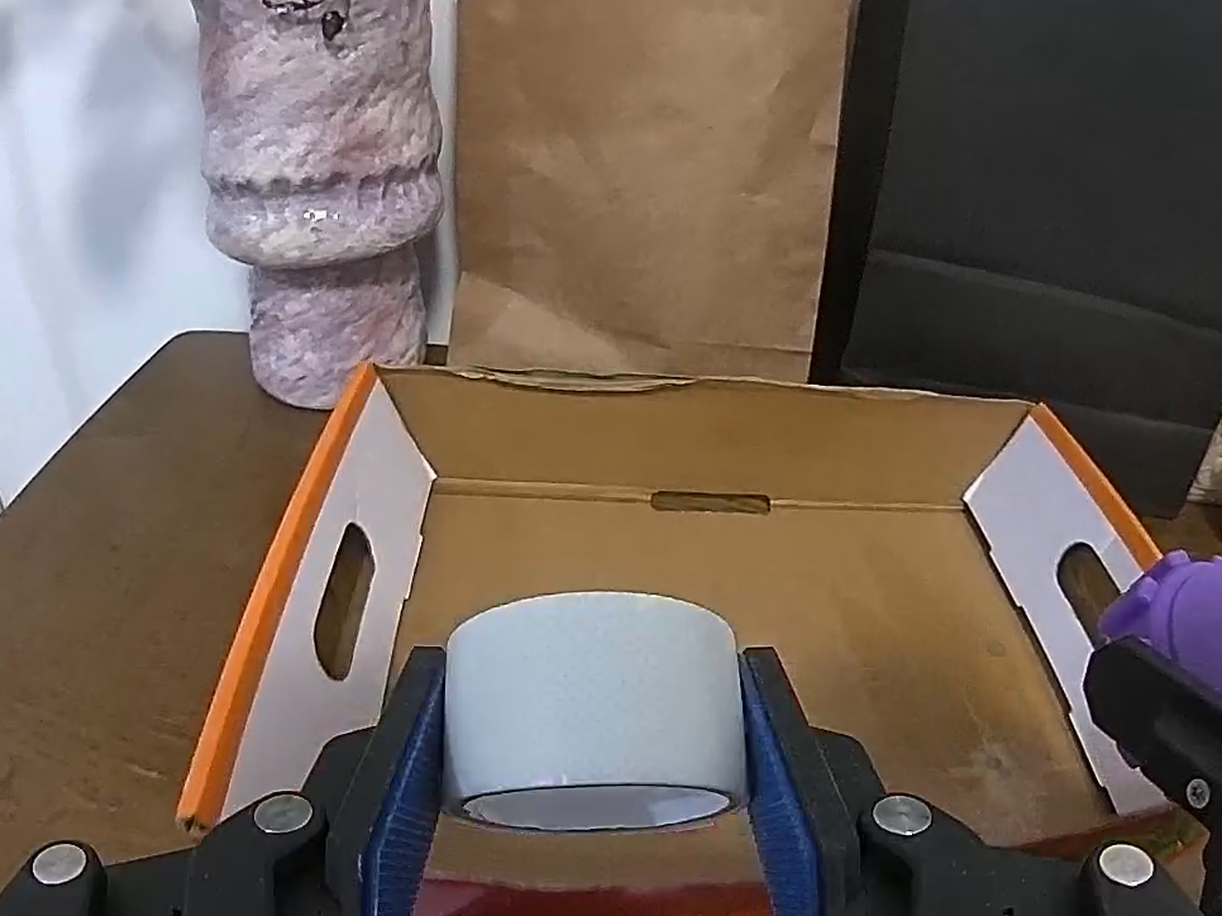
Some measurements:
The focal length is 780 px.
How wide does the white tape roll @ (592,709) measure?
3.9 centimetres
Give me the range from the camera to the black bag @ (1077,109).
28.4 centimetres
Between the flower vase @ (318,98) and the box @ (887,537), which is further from where the shot was taken?
the box
